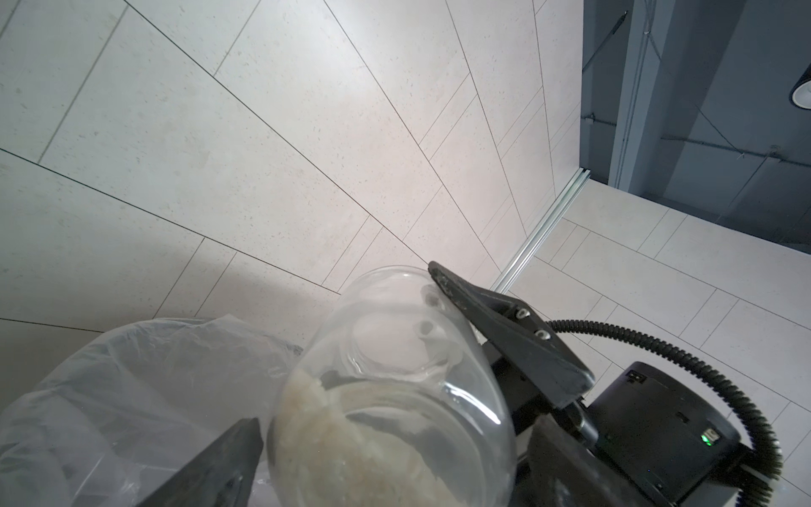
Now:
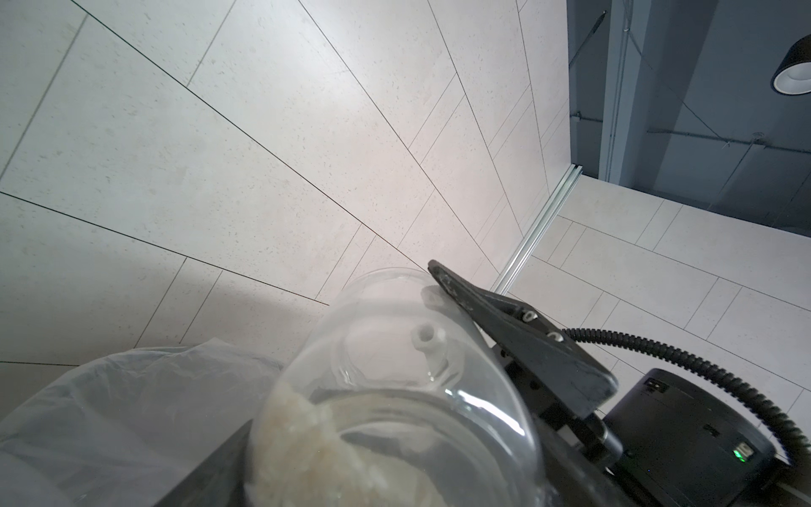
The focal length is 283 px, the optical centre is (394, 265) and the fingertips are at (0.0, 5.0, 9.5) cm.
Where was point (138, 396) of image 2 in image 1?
[163, 360]
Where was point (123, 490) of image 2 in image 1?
[147, 442]
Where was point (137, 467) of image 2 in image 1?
[163, 422]
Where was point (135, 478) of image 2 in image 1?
[159, 431]
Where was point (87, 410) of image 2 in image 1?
[122, 367]
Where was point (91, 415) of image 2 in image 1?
[125, 373]
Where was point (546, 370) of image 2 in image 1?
[530, 365]
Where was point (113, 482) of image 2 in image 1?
[140, 434]
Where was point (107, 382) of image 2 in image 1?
[137, 345]
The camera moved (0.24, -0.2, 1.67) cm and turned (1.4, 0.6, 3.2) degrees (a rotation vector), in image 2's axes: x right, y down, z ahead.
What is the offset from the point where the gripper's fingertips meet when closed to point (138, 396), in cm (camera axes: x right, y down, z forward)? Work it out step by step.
Match in image 1: (163, 360)
Lens distortion: small
With the camera's turn undone = (163, 360) rotated by (-1.4, -0.6, -3.2) degrees = (162, 382)
Shift in x = 162 - 138 = 24 px
Pixels from centre = 162 - 394 = -232 px
Depth = (focal length * move right - pixels from centre * move ahead) / shift = (283 * 0.24 - (-232) * 1.67) / 24 = (67.92 - (-387.44)) / 24 = 455.36 / 24 = 19.0 cm
Right of the camera ≈ -17.2 cm
Down from the camera ≈ 8.1 cm
From the fingertips = (right, down, depth) - fingertips = (-17.2, 8.1, 19.0) - (0.0, 5.0, 9.5) = (-17.2, 3.1, 9.5) cm
Between the fingers? no
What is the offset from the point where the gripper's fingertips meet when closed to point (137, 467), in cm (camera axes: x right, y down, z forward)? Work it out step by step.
Match in image 1: (163, 422)
Lens distortion: small
With the camera's turn undone = (163, 422) rotated by (-1.4, -0.6, -3.2) degrees = (164, 446)
Shift in x = 164 - 137 = 27 px
Pixels from centre = 164 - 394 = -230 px
Depth = (focal length * move right - pixels from centre * move ahead) / shift = (283 * 0.24 - (-230) * 1.67) / 27 = (67.92 - (-384.1)) / 27 = 452.02 / 27 = 16.7 cm
Right of the camera ≈ -15.2 cm
Down from the camera ≈ 11.1 cm
From the fingertips = (right, down, depth) - fingertips = (-15.2, 11.1, 16.7) - (0.0, 5.0, 9.5) = (-15.2, 6.1, 7.2) cm
Between the fingers? no
